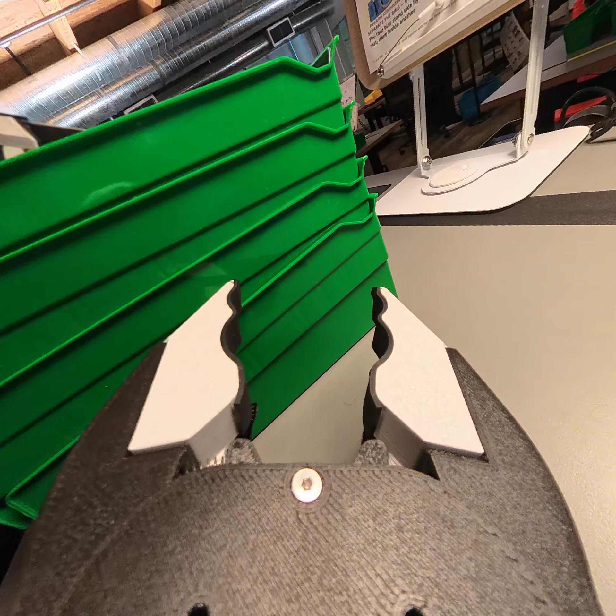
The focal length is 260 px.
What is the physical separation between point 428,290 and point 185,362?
0.214 metres

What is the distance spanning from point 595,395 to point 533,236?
0.146 metres

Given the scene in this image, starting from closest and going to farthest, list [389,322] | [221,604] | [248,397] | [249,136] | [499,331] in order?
[221,604], [248,397], [389,322], [249,136], [499,331]

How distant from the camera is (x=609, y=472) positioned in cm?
10.5

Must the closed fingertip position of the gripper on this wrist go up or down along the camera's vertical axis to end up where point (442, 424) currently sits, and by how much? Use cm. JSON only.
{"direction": "down", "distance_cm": 4.5}

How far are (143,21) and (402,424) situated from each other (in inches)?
219.60

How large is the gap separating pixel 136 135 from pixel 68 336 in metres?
0.100

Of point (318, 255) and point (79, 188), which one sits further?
point (318, 255)

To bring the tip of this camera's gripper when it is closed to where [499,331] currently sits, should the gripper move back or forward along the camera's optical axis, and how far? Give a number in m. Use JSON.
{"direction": "forward", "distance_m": 0.019}

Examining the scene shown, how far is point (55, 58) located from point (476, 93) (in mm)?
5639

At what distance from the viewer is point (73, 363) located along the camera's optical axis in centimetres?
13.0

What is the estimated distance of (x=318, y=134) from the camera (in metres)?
0.151

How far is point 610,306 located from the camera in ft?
0.490

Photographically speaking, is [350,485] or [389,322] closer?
[350,485]

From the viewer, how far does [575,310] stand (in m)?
0.158

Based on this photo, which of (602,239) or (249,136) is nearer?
(249,136)

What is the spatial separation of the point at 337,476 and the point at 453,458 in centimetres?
2.9

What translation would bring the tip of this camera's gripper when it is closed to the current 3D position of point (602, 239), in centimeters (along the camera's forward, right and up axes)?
(3.0, 21.0, 3.4)

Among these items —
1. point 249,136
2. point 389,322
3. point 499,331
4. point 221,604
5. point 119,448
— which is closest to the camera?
point 221,604

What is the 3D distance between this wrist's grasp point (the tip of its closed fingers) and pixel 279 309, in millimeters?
35

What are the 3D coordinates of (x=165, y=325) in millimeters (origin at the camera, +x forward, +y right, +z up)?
(146, -80, -10)

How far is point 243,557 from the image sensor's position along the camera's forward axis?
0.042 metres

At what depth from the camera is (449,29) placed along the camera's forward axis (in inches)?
11.11

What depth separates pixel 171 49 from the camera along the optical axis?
381.3 centimetres

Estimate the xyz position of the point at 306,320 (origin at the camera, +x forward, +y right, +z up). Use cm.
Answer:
(19.3, -0.1, -1.0)

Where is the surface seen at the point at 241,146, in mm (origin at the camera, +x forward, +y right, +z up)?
(135, -35, 85)

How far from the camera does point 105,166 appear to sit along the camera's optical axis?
0.112m
